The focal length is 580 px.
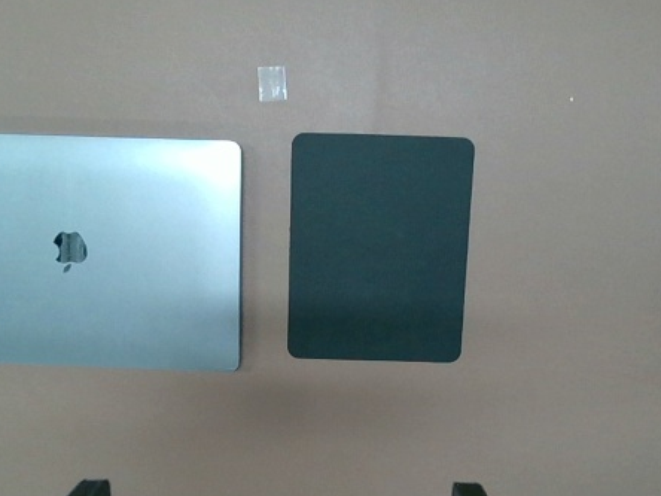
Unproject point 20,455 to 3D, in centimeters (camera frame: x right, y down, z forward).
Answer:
(-30.6, 20.4, 54.9)

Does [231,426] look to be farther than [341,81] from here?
Yes

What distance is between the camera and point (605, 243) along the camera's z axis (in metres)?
0.536

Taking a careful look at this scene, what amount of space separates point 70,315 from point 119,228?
9.5cm

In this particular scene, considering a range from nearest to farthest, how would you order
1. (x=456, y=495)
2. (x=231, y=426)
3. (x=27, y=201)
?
(x=456, y=495) → (x=27, y=201) → (x=231, y=426)

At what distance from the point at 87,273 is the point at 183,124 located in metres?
0.162

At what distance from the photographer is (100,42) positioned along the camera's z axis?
20.05 inches

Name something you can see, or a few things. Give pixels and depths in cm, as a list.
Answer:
- closed grey laptop (72, 249): 51.9 cm

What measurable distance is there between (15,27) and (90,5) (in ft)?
0.227

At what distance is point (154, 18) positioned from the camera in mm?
508

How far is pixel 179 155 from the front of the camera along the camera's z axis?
51.2cm

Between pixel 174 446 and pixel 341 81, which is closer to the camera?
pixel 341 81

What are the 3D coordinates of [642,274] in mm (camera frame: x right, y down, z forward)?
(291, 25, 540)

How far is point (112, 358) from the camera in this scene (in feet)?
1.746

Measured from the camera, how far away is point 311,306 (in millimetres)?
537

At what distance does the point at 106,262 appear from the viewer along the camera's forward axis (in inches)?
20.50

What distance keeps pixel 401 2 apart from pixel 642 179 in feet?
0.882

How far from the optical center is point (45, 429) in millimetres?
546
